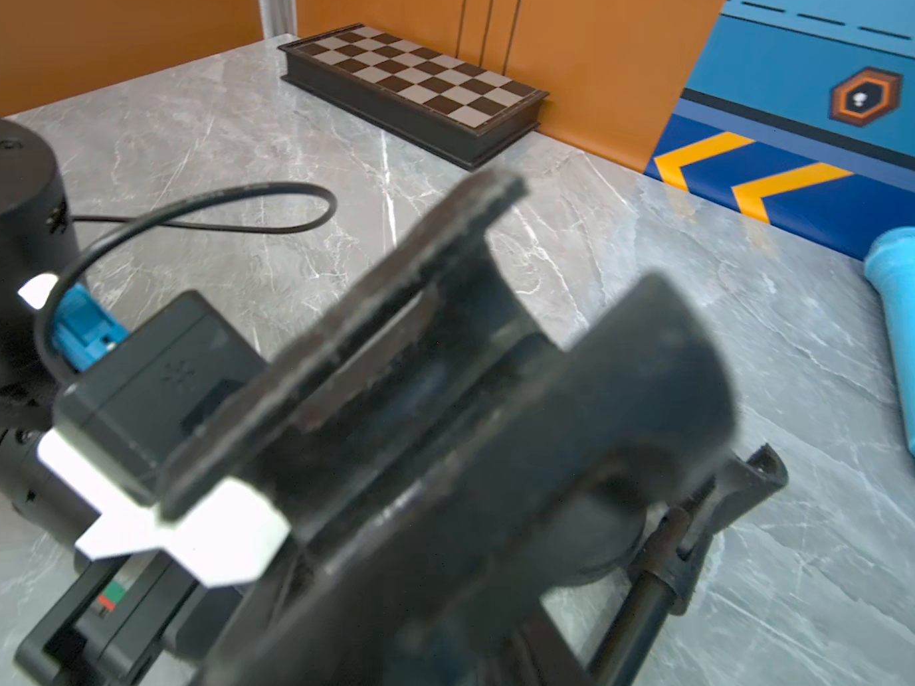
Measured along the approach axis, the fingertips are short of the clip seen at (664,572) by 69 millimetres.
The horizontal offset in the image from the tool tip to the clip seen at (664,572) is 123 millimetres right.
Looking through the wrist camera, the vertical separation between the gripper's forward line and the clip seen at (664,572) is 104 millimetres down.
